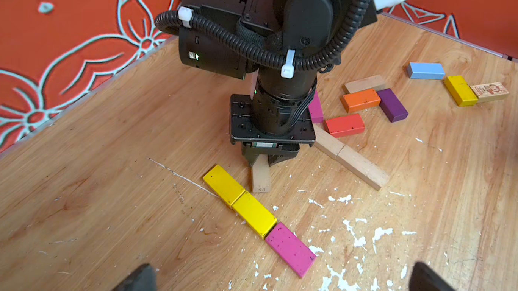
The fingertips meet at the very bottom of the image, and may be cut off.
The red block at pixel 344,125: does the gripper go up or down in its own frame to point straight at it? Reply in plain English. For pointing at the red block at pixel 344,125, the required vertical shift in the tool frame is down.
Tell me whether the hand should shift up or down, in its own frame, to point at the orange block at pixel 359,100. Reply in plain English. For pointing at the orange block at pixel 359,100, the required vertical shift in gripper coordinates is down.
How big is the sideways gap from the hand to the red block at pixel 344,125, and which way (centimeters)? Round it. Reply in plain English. I need to move sideways to line up with the red block at pixel 344,125, and the move is 10 cm right.
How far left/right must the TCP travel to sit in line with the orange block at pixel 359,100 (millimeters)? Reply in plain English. Measured left/right from the fingertips, the orange block at pixel 359,100 sits 137 mm right.
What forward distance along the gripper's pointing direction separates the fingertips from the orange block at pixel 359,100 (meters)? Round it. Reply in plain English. Counting only the direction the gripper points, the orange block at pixel 359,100 is ahead of the jaw tips by 0.36 m.
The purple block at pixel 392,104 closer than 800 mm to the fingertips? yes
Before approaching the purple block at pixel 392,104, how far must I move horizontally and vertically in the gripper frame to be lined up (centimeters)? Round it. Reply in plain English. Aligning the claw with the purple block at pixel 392,104 in the tool frame takes 19 cm right and 7 cm down.
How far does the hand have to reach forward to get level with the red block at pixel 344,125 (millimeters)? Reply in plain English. Only counting the approach direction, the red block at pixel 344,125 is forward of the fingertip plane by 315 mm.
